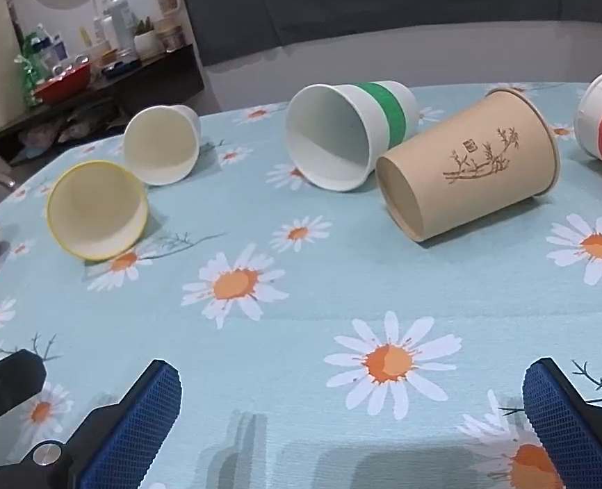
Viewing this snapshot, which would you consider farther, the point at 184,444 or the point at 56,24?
the point at 56,24

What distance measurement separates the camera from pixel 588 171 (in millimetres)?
246

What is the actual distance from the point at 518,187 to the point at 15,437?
300 mm

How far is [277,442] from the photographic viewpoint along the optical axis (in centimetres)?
15.0

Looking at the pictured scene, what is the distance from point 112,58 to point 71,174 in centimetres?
97.9

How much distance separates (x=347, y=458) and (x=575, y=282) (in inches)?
5.22

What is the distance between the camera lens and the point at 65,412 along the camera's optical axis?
0.18 metres

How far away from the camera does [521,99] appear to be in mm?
201

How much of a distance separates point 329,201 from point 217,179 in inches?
4.86

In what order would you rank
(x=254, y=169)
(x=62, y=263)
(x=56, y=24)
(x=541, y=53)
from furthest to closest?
(x=56, y=24)
(x=541, y=53)
(x=254, y=169)
(x=62, y=263)

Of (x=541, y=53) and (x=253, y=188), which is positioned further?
(x=541, y=53)

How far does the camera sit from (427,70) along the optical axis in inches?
35.77

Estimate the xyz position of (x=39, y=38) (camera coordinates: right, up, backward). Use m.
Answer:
(-0.853, 0.646, -1.064)

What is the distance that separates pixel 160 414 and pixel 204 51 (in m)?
1.12

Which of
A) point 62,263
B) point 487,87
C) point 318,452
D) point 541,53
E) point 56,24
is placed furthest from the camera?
point 56,24

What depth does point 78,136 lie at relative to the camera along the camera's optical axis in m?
0.99

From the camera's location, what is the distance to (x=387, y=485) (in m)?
0.12

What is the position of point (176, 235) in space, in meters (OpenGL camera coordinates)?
(-0.090, 0.006, -0.300)

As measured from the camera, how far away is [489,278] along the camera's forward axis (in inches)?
7.51

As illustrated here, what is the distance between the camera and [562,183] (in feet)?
0.79

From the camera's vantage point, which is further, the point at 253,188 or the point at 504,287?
the point at 253,188

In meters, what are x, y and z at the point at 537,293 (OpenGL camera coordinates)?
(0.108, -0.023, -0.175)

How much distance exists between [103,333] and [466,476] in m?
0.20
